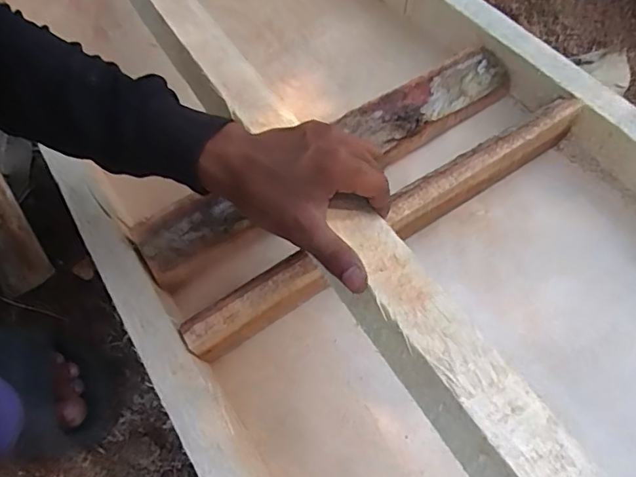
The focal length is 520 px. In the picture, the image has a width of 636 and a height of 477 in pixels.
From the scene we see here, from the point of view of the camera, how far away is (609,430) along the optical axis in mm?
415

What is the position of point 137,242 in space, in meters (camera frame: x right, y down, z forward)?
(-0.163, 0.004, 0.468)

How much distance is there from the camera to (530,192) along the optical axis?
0.530 m

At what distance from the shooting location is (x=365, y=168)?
0.369 m

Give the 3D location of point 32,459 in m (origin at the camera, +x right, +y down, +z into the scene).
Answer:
(-0.275, 0.213, 0.499)

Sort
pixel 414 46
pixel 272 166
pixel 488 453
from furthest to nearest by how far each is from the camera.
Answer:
1. pixel 414 46
2. pixel 272 166
3. pixel 488 453

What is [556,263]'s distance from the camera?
47.6 cm

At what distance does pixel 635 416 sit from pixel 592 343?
63mm

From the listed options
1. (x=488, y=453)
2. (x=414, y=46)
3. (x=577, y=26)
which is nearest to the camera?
(x=488, y=453)

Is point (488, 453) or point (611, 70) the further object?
point (611, 70)

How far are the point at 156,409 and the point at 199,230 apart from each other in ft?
0.627

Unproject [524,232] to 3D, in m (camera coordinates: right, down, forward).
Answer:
(0.199, -0.006, 0.499)

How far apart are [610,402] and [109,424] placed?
1.500 feet

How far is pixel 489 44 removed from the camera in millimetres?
568

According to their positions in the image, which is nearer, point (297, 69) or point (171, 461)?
point (171, 461)

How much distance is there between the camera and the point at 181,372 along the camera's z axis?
1.341ft

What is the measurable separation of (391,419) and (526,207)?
0.823ft

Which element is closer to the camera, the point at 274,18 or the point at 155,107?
the point at 155,107

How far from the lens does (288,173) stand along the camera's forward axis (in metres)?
0.358

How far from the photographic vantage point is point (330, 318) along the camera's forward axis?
47.2 centimetres

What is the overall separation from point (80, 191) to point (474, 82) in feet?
1.392

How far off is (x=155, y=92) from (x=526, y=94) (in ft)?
1.279

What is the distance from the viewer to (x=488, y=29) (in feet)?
1.857
